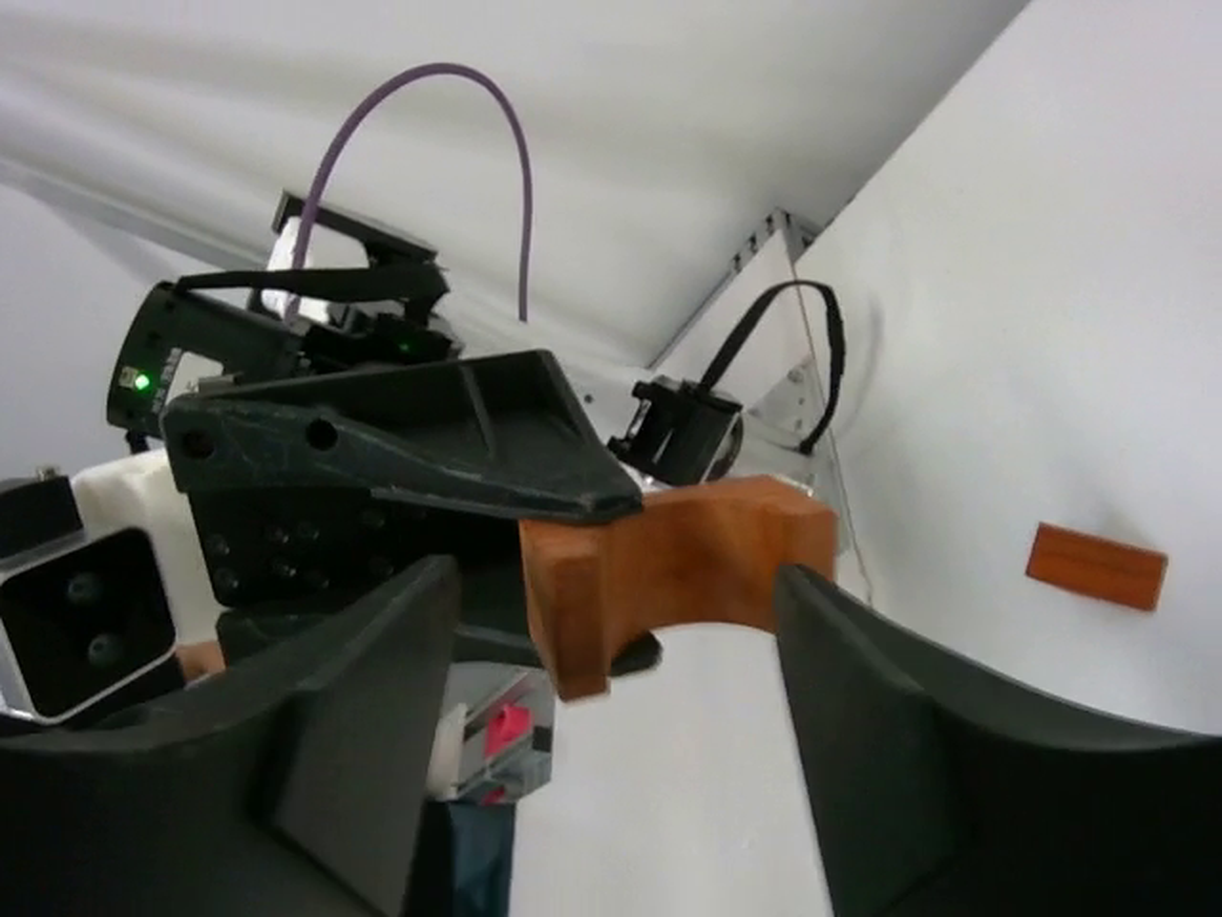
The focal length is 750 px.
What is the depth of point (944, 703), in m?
0.076
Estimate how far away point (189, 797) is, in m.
0.057
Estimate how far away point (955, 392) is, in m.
0.522
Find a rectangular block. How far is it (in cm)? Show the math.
Location: (1075, 562)
Edges: (1089, 597), (1104, 539)
Size in pixels = √((1104 - 1089)² + (597 - 539)²) = 60 px
True size ≈ 3.0 cm
Distance = focal length × true size / size in pixels = 750 × 3.0 / 60 = 37.5 cm
